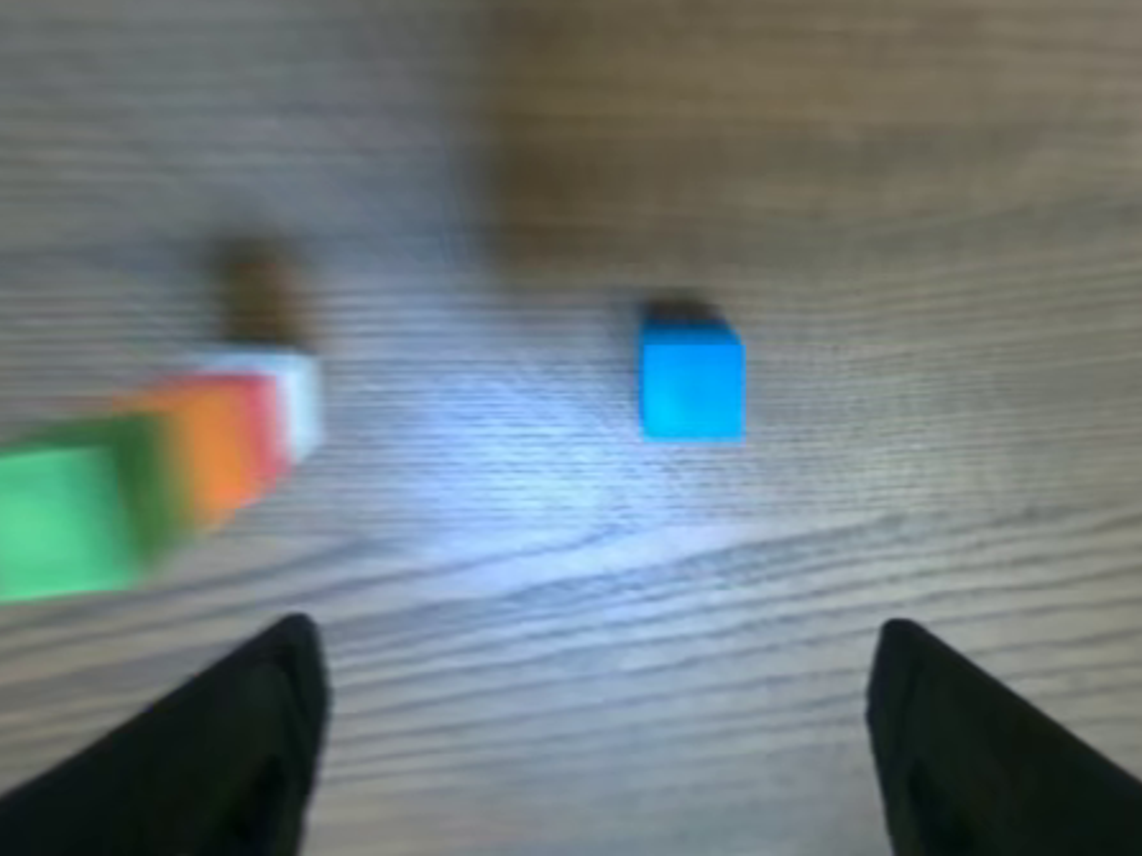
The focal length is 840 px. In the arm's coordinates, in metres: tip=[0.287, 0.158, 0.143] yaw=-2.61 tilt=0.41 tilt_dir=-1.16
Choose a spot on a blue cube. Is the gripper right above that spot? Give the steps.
Blue cube: at (691, 348)
Where the gripper would land: (616, 398)
Error right in the picture ≈ 0.020 m
Error up in the picture ≈ 0.018 m
Picture right, in the arm's axes = (cos(yaw), sin(yaw)) = (cos(-2.61), sin(-2.61)) = (-0.862, -0.507)
Picture up, in the arm's axes = (-sin(yaw), cos(yaw)) = (0.507, -0.862)
Move = error right × picture right + error up × picture up = 0.020 × (-0.862, -0.507) + 0.018 × (0.507, -0.862) = (-0.008, -0.026) m
Target = tip + move = (0.287, 0.158) + (-0.008, -0.026) = (0.279, 0.132) m
Length of the move = √((-0.008)² + (-0.026)²) = 0.027 m
Lined up (within 0.02 m)? 0.027 ≥ 0.02, so no
